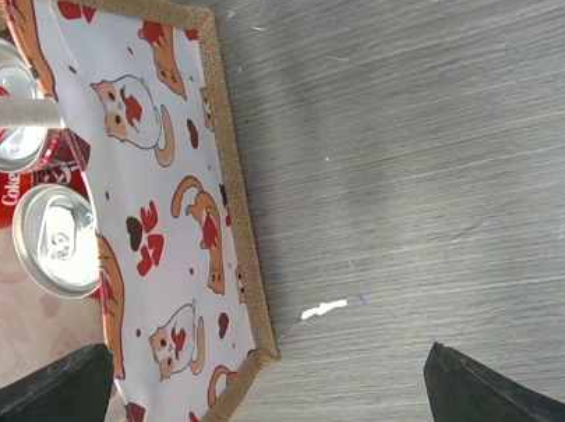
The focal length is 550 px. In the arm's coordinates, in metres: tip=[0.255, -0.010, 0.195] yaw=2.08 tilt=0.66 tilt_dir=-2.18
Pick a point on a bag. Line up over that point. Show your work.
Bag: pixel (124, 59)
Going straight down, the gripper lands at: (374, 233)
Offset right in the picture ≈ -0.098 m
Offset up in the picture ≈ 0.088 m
Picture right, in the arm's axes = (cos(yaw), sin(yaw)) = (cos(2.08), sin(2.08)) = (-0.487, 0.873)
Picture up, in the arm's axes = (-sin(yaw), cos(yaw)) = (-0.873, -0.487)
Move = offset right · picture right + offset up · picture up = -0.098 · (-0.487, 0.873) + 0.088 · (-0.873, -0.487) = (-0.029, -0.128) m
Target = tip + move = (0.255, -0.010) + (-0.029, -0.128) = (0.226, -0.138) m
Length of the move = √((-0.029)² + (-0.128)²) = 0.131 m
Lined up already (within 0.02 m)? 0.131 ≥ 0.02, so no
